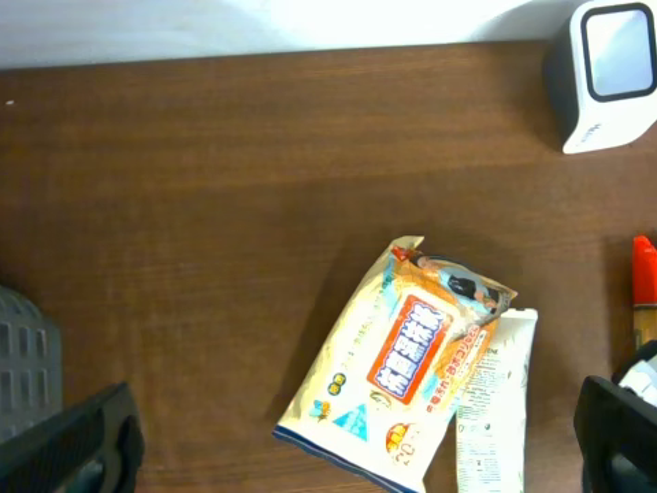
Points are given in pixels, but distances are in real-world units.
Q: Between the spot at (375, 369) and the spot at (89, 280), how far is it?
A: My estimate is 27.9 centimeters.
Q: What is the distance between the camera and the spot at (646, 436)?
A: Approximately 7.0 centimeters.
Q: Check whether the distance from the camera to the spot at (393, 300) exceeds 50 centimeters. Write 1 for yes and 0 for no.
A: 0
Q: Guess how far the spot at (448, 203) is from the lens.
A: It's 44.2 centimeters away.
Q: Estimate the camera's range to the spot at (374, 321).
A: 37.8 centimeters from the camera.
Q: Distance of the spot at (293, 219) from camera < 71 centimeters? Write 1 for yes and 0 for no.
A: 1
